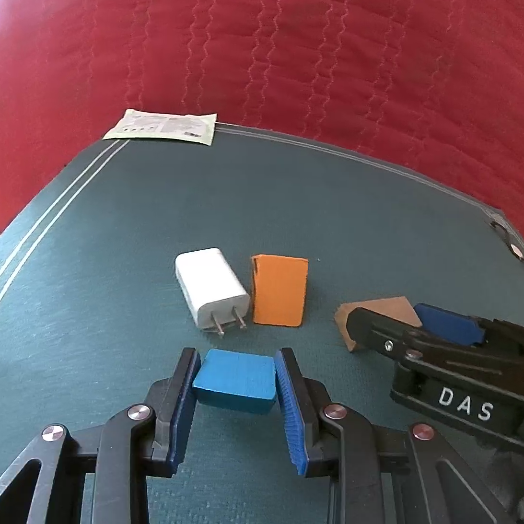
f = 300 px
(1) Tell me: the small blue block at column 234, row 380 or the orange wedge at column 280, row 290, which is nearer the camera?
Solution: Should be the small blue block.
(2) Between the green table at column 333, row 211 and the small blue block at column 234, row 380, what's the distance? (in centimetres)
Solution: They're about 22.6 cm apart.
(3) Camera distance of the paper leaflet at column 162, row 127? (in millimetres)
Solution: That's 350 mm.
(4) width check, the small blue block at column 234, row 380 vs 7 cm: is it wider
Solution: No.
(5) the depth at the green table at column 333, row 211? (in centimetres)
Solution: It's about 27.7 cm away.
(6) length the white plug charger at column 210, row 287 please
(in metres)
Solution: It comes to about 0.047 m.
